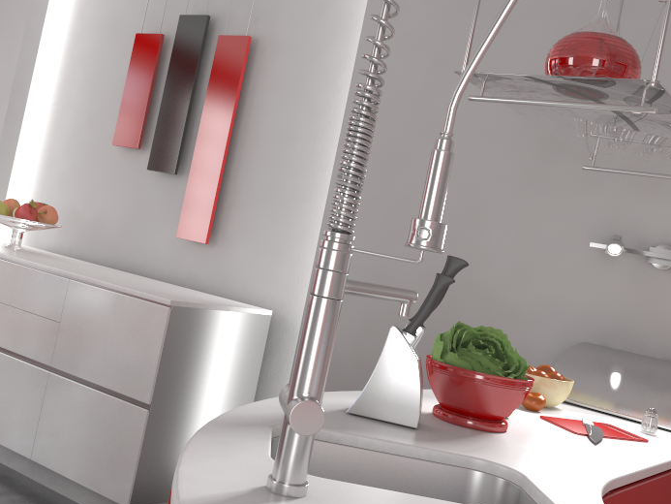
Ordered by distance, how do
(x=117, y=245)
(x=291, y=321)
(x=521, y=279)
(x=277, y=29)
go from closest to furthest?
(x=521, y=279) < (x=291, y=321) < (x=277, y=29) < (x=117, y=245)

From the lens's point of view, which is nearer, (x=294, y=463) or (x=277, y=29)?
(x=294, y=463)

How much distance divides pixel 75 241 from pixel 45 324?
3.58 ft

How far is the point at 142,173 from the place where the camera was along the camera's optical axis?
442cm

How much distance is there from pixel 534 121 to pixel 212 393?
1847mm

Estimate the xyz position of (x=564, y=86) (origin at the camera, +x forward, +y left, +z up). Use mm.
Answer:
(1851, -497, 359)

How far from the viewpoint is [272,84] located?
398 cm

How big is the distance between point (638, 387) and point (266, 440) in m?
1.51

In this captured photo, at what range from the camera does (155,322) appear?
3265 millimetres

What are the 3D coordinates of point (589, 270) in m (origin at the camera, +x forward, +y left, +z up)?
(2.82, -0.84, -0.06)

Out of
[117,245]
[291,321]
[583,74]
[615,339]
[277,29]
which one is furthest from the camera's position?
[117,245]

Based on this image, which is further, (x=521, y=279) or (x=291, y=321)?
(x=291, y=321)

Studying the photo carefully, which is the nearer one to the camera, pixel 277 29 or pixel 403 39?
pixel 403 39

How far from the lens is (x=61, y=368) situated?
3537 mm

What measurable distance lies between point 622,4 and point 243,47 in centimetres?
192

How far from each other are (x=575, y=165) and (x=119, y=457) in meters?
1.99

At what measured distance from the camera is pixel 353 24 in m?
3.76

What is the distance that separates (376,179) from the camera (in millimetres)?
3341

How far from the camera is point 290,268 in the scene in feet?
12.4

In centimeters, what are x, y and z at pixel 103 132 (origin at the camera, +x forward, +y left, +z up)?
(463, 125, 64)

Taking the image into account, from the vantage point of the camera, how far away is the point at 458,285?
3.09 m

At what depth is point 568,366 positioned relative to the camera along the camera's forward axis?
101 inches

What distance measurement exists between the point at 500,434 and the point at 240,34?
2.91m
